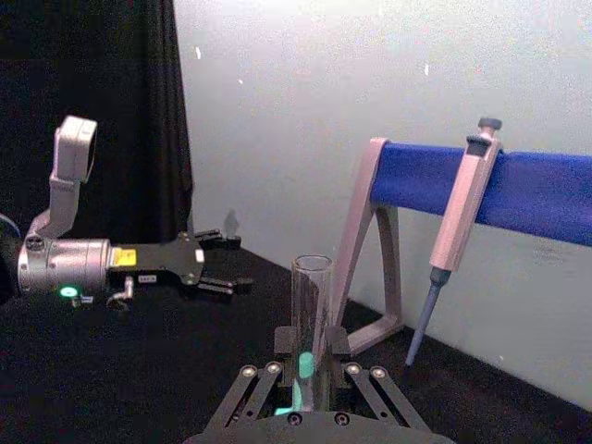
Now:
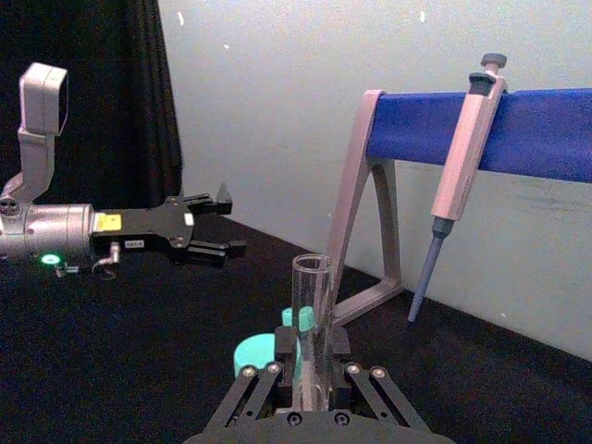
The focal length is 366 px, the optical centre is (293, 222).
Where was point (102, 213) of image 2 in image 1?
[118, 248]
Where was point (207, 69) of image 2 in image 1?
[221, 102]
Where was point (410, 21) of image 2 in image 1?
[414, 73]
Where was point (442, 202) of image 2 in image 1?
[441, 251]
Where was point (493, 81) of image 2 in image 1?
[488, 144]
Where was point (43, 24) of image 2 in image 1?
[69, 57]
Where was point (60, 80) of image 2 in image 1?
[91, 133]
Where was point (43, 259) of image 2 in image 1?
[62, 291]
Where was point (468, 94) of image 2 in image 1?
[466, 154]
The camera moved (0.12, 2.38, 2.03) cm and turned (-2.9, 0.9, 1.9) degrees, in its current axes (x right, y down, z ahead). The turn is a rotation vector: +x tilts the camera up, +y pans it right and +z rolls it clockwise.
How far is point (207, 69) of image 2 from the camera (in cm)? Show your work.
In image 1: (221, 102)
Lens distortion: small
Without the rotation = (221, 102) rotated by (2.9, -0.9, -1.9) degrees = (209, 83)
Disparity in y = 83 − 69 = 14 px
Pixels from centre = 83 − 222 = -139 px
Depth = (focal length × move down − pixels from centre × move ahead) / disparity = (366 × 2.38 − (-139) × 2.03) / 14 = (871.08 − (-282.17)) / 14 = 1153.25 / 14 = 82.4 cm
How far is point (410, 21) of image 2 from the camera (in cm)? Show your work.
In image 1: (414, 73)
Lens distortion: small
Without the rotation = (414, 73) rotated by (2.9, -0.9, -1.9) degrees = (405, 48)
Disparity in y = 48 − 21 = 27 px
Pixels from centre = 48 − 222 = -174 px
Depth = (focal length × move down − pixels from centre × move ahead) / disparity = (366 × 2.38 − (-174) × 2.03) / 27 = (871.08 − (-353.22)) / 27 = 1224.3 / 27 = 45.3 cm
